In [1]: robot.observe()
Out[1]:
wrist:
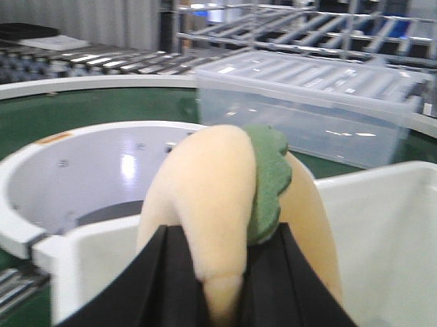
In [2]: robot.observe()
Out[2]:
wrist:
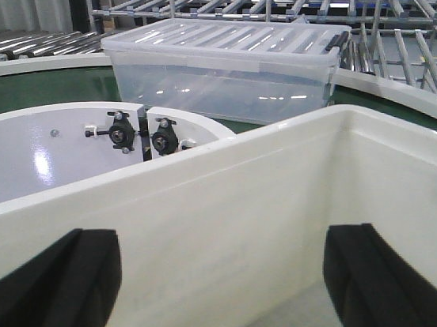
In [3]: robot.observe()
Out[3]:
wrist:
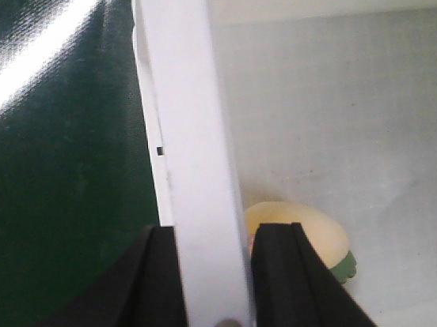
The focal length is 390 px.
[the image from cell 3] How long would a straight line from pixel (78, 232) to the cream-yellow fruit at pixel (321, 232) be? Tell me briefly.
I'd say 18.8 cm.
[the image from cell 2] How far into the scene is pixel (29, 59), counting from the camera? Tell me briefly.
Estimated at 141.3 cm.
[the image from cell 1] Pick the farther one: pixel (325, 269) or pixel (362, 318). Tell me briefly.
Pixel (362, 318), it's more distant.
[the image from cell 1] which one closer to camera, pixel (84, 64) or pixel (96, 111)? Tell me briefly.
That's pixel (96, 111).
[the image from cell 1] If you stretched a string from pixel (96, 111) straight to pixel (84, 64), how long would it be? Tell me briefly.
Approximately 93.9 cm.
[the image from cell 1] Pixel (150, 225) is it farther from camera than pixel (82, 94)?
no
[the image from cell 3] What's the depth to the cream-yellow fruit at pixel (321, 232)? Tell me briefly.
Its depth is about 28.2 cm.
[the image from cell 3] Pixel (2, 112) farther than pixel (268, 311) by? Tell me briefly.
23.4 cm behind.
